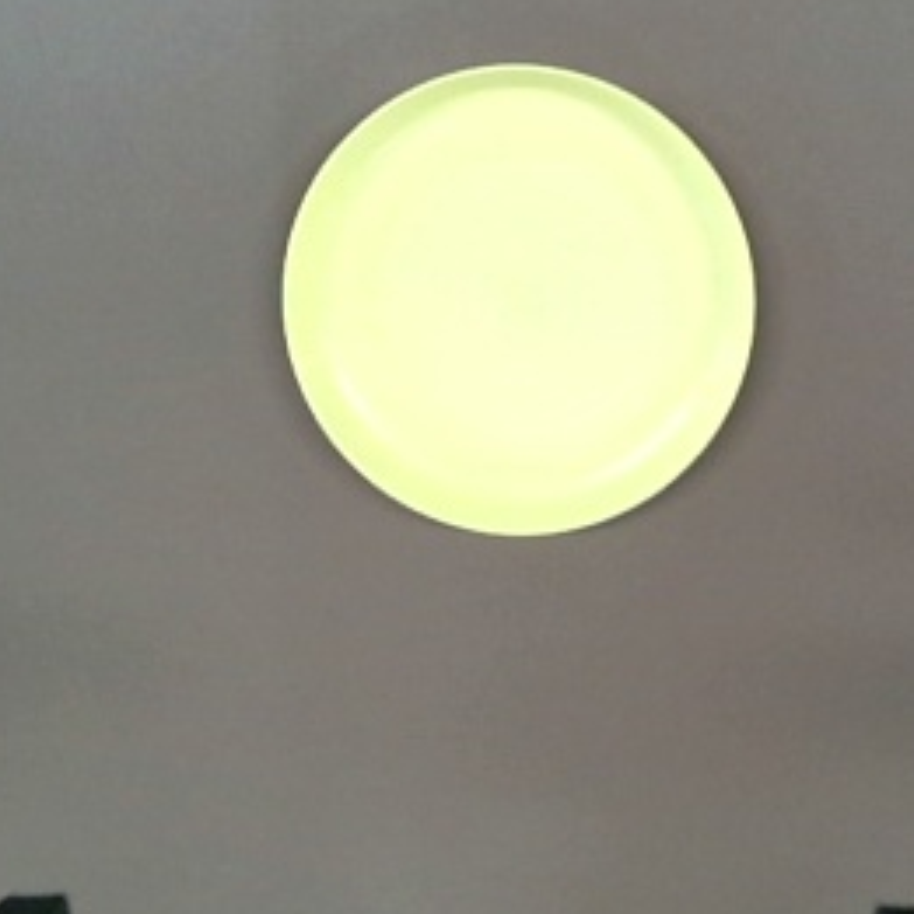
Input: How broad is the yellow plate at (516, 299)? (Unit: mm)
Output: 186
